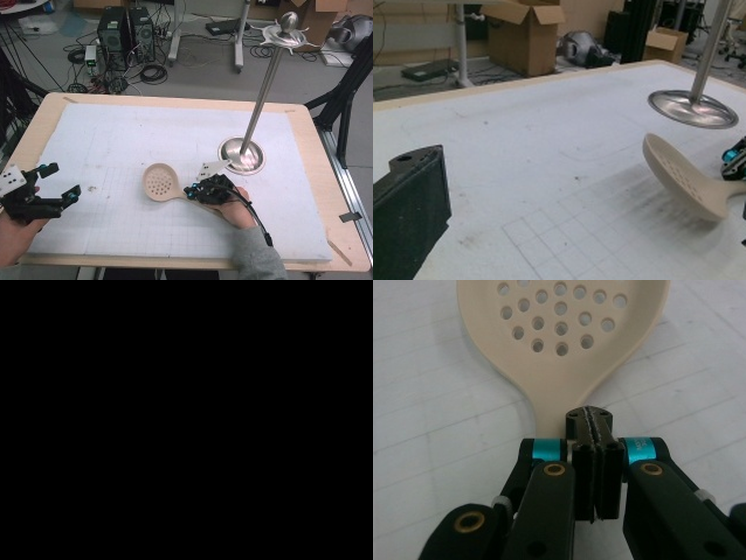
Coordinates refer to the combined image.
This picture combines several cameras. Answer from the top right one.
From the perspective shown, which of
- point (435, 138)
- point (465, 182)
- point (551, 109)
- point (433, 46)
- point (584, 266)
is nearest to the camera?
point (584, 266)

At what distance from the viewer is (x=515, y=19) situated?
225.7 cm

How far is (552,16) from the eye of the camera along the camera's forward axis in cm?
229.3

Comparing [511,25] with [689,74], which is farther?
[511,25]

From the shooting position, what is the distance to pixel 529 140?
38.7cm

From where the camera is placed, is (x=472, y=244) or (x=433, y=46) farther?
(x=433, y=46)

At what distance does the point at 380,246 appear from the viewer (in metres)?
0.065

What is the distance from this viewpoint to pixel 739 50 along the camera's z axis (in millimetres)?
3758

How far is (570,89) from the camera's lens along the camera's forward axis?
55.0 cm

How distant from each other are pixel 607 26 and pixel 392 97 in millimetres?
2249

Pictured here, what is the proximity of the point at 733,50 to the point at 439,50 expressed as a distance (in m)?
3.230

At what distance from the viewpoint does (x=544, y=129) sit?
413 millimetres

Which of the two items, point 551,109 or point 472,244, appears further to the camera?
point 551,109

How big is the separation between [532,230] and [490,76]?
7.289ft

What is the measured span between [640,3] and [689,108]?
1395 millimetres

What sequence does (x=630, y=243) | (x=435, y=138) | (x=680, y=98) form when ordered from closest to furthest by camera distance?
1. (x=630, y=243)
2. (x=435, y=138)
3. (x=680, y=98)

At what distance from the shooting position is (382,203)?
66 mm

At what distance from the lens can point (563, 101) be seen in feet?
1.651

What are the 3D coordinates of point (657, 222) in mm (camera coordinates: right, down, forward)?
(90, 75, 282)

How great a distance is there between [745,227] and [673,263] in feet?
0.320

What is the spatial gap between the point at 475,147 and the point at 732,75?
11.393 ft

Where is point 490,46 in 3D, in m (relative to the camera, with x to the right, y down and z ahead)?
(-0.583, -0.784, 2.631)

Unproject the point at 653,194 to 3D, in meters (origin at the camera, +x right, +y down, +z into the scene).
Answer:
(0.096, 0.056, 0.317)
